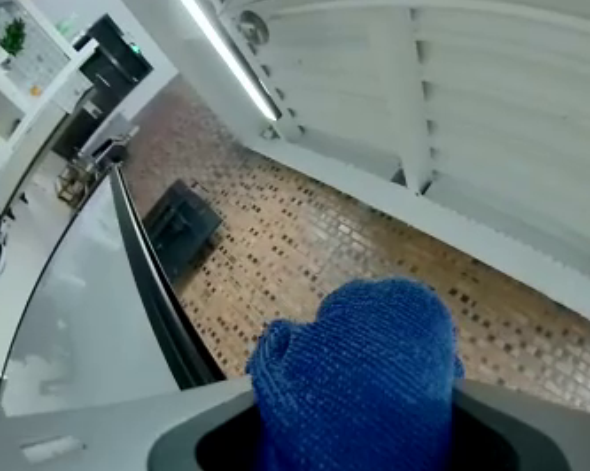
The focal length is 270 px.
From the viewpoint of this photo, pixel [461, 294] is 118 cm away.
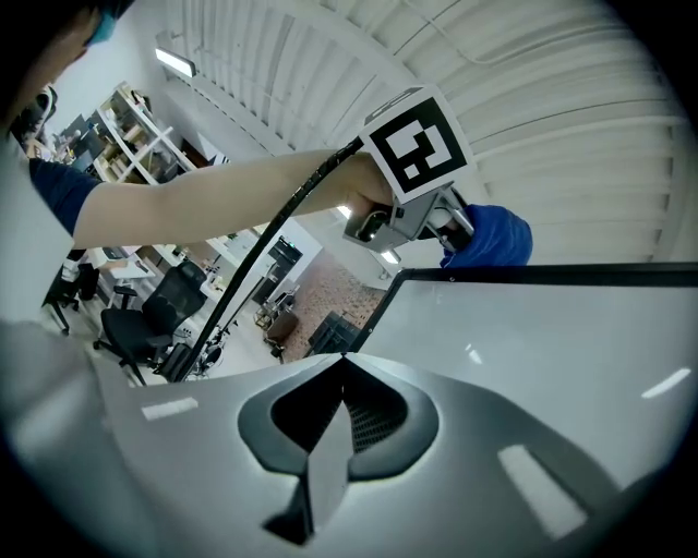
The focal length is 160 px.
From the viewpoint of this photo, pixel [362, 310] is 201 cm away.
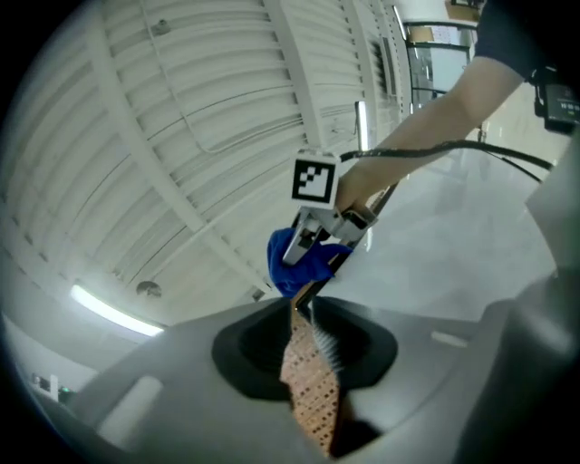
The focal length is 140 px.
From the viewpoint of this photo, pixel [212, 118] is 74 cm away.
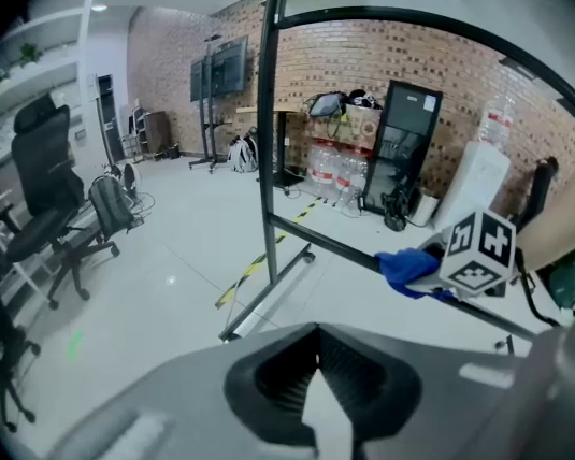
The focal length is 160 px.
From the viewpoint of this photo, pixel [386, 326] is 47 cm away.
